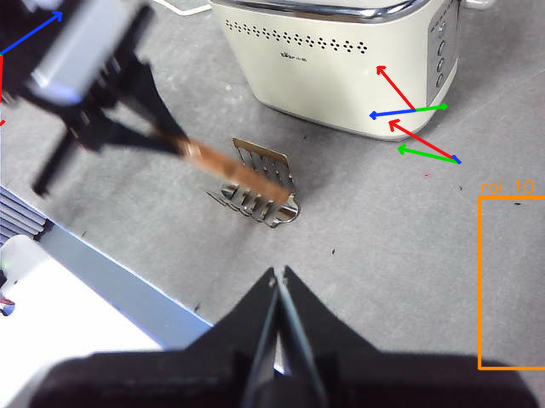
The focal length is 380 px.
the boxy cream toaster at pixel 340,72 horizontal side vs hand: right
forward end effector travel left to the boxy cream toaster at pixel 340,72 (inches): 11.6
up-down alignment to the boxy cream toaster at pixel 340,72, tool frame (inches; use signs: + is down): -2.2
